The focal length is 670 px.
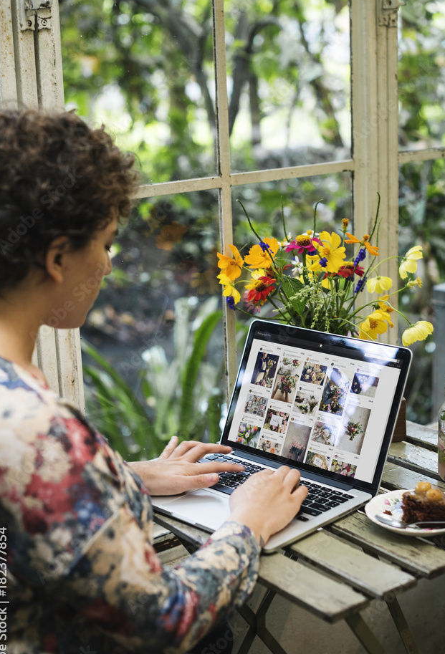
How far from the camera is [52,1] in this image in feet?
4.38

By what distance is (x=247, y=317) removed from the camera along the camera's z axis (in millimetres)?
2844

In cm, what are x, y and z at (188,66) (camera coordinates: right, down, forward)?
(-16, -121, 310)

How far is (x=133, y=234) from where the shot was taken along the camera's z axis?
2.00 m

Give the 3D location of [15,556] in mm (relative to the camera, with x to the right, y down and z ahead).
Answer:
(-235, 261, 755)

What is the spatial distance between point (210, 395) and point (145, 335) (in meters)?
0.78

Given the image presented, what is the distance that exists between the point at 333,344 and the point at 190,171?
2339 millimetres

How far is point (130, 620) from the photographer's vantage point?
0.77 metres

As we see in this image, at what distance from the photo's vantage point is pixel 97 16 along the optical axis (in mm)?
2866

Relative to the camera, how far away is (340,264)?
4.88ft

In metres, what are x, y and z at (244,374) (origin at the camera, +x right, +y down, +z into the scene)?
(0.05, 0.11, 1.50)

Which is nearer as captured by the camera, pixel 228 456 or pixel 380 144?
pixel 228 456

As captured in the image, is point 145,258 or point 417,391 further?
point 417,391

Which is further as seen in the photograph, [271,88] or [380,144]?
[271,88]

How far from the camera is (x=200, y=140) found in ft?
11.4

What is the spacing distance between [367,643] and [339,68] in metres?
2.55

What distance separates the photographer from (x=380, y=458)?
4.16ft

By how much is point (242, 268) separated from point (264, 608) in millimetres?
777

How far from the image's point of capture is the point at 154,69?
3.36 metres

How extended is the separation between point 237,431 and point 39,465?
2.51 feet

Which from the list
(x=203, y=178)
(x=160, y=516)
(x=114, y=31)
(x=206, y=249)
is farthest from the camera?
(x=114, y=31)

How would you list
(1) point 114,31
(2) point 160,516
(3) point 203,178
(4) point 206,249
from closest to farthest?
(2) point 160,516, (3) point 203,178, (4) point 206,249, (1) point 114,31

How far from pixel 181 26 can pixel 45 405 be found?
2.66 metres
